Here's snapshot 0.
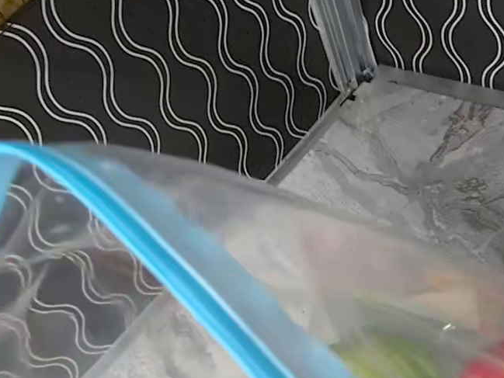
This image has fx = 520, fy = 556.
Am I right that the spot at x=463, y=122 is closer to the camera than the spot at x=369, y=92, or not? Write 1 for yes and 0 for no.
1

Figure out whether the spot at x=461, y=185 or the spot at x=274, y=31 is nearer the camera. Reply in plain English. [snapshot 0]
The spot at x=461, y=185, by the look of it.

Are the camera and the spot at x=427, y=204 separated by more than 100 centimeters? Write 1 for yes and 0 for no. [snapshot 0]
0

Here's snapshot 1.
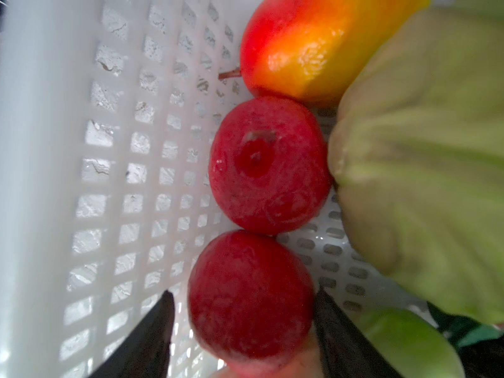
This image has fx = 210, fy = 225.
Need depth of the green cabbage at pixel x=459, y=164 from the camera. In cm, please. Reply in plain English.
Close to 4.6 centimeters.

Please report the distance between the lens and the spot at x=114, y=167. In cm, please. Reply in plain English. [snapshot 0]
9.3 centimeters or so.

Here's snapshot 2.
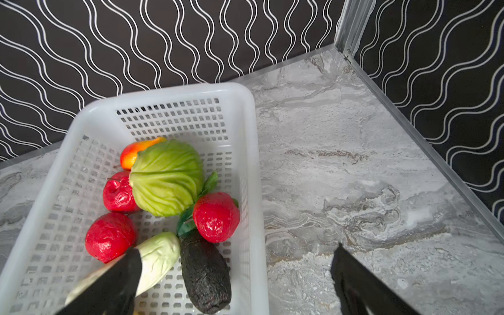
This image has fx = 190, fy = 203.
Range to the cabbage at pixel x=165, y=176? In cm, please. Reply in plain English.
About 23.1 centimeters.

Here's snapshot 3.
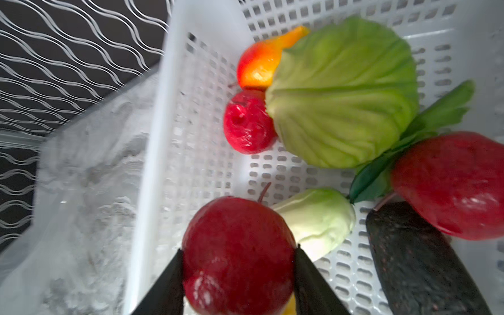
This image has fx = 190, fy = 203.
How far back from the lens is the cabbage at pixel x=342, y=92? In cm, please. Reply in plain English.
About 11.4 centimeters.

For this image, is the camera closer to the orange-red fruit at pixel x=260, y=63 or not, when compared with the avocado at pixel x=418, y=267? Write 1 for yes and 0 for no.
0

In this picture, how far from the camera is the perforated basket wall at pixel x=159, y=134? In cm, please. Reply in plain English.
Estimated at 15.2 centimeters.

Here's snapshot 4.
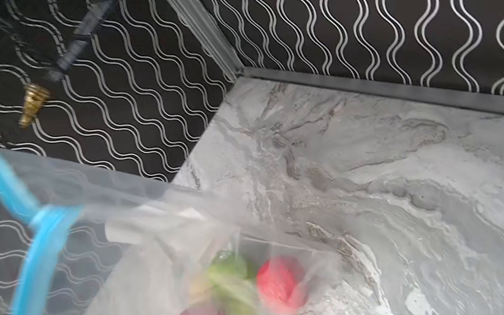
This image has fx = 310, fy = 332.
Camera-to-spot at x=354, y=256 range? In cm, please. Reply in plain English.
36.8 centimeters, roughly.

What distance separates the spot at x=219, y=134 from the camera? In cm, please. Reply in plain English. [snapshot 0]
56.5 centimeters or so.

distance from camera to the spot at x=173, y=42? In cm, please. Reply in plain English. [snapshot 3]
The camera is 16.0 centimeters from the spot at x=173, y=42.

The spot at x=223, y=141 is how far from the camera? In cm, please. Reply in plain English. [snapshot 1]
I'd estimate 8.9 centimeters.

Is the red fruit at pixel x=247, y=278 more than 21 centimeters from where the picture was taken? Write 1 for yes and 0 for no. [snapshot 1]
0

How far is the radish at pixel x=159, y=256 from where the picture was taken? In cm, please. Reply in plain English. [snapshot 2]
It's 23.1 centimeters away.

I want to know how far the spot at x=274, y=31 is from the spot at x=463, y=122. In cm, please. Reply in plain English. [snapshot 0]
21.7 centimeters

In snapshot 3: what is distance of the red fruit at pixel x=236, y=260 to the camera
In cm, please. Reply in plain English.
It's roughly 7.8 centimeters from the lens.

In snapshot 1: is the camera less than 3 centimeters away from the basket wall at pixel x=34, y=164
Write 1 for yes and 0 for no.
0

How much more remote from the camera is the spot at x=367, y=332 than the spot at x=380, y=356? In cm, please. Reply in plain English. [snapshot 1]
The gap is 3.1 centimeters.

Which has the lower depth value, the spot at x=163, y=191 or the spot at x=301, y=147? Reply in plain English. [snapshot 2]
The spot at x=163, y=191 is in front.

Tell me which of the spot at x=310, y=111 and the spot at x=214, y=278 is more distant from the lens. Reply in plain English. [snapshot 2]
The spot at x=310, y=111, by depth.

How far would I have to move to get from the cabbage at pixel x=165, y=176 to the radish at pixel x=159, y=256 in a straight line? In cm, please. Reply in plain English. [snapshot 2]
Looks like 9.1 centimeters.

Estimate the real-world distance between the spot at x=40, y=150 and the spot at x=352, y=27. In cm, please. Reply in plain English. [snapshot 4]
Looks like 52.9 centimeters.

